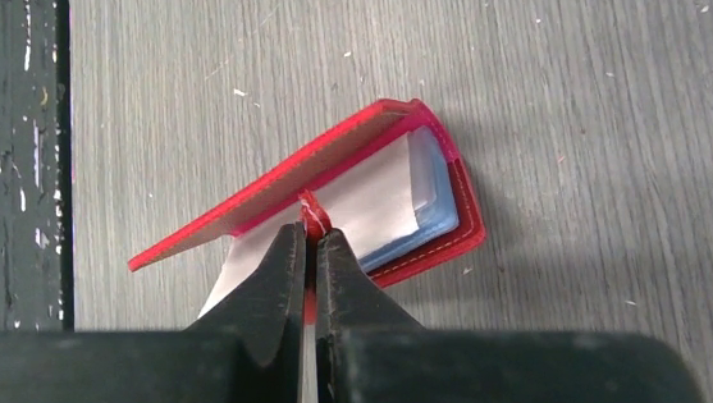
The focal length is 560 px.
Prompt: Work out how far point (524, 65) is from the camera's viewpoint. In inches, please.
Response: Point (524, 65) is at a depth of 8.3 in.

Prompt: Quick one: depth of point (269, 283) (inches)?
Response: From the lens, point (269, 283) is about 4.0 in away.

Prompt: Seen from the camera, which is farther off, point (594, 152) or point (228, 149)?
Response: Comparing point (228, 149) and point (594, 152), the more distant object is point (228, 149).

Prompt: For this image, determine the depth of point (429, 161). In inches, please.
Response: The distance between the lens and point (429, 161) is 7.2 in.

Prompt: Would you say point (416, 147) lies more than 20 in from where the camera is? Yes or no?
Response: no

Prompt: Depth reading at point (100, 170) (inches)?
Response: Point (100, 170) is at a depth of 11.5 in.

